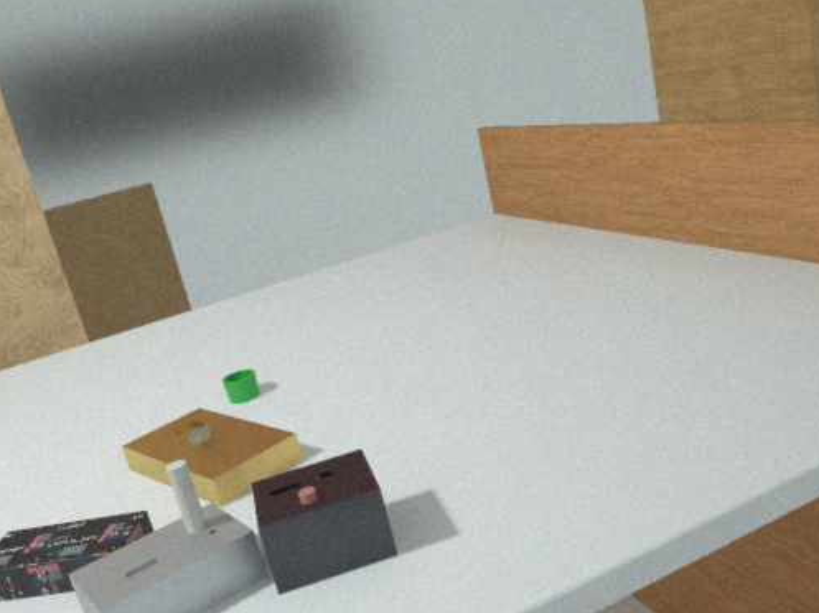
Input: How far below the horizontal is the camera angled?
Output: about 16 degrees
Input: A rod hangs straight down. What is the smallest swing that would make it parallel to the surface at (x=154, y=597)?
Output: about 0 degrees
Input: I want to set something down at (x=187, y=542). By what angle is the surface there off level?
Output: about 0 degrees
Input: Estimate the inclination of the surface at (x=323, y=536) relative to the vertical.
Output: about 0 degrees
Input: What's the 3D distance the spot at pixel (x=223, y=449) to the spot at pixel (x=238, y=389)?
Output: about 21.6 cm
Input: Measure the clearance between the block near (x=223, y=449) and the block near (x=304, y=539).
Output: about 11.2 cm
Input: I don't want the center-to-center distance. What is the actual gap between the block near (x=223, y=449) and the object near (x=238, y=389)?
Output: about 7.4 cm
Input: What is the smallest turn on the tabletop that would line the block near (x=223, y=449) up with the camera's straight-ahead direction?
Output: about 40 degrees
